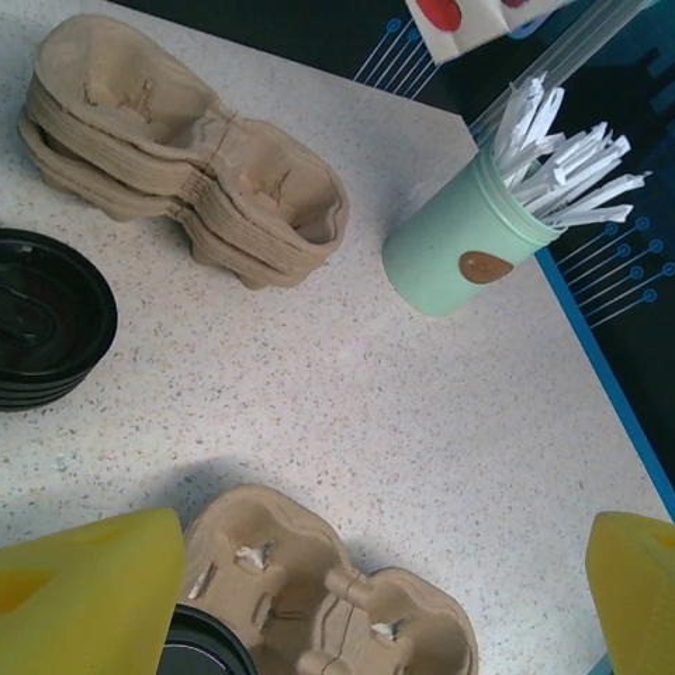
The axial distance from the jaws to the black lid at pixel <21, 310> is 19.4 cm.
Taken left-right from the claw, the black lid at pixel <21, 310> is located 19.5 cm to the left.
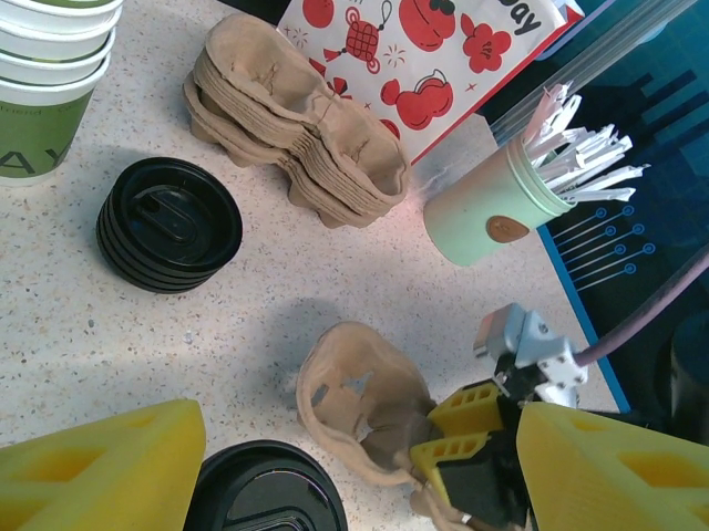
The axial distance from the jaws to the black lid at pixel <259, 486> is 5.2 cm.
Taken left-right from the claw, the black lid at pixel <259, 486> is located 4.3 cm to the left.
